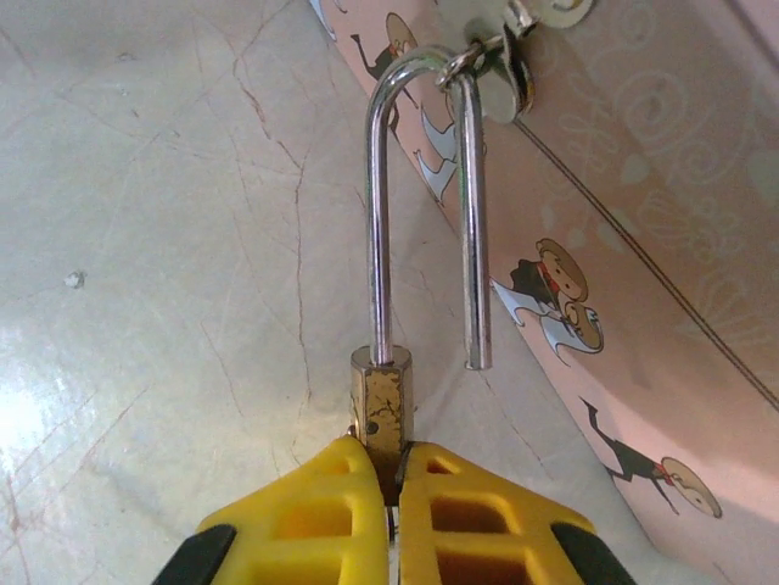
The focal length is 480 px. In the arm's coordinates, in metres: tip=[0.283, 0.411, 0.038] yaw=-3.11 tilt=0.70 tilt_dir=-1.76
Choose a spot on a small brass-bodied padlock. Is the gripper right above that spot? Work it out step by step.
Small brass-bodied padlock: at (380, 393)
Where the gripper would land: (373, 460)
Offset right in the picture ≈ -0.004 m
Offset up in the picture ≈ 0.015 m
Picture right, in the arm's axes = (cos(yaw), sin(yaw)) = (cos(-3.11), sin(-3.11)) = (-1.000, -0.032)
Picture up, in the arm's axes = (-sin(yaw), cos(yaw)) = (0.032, -1.000)
Move = offset right × picture right + offset up × picture up = -0.004 × (-1.000, -0.032) + 0.015 × (0.032, -1.000) = (0.004, -0.015) m
Goal = tip + move = (0.283, 0.411) + (0.004, -0.015) = (0.287, 0.396) m
Distance to move = √(0.004² + (-0.015)²) = 0.016 m
Lined up (within 0.02 m)? 0.016 < 0.02, so yes
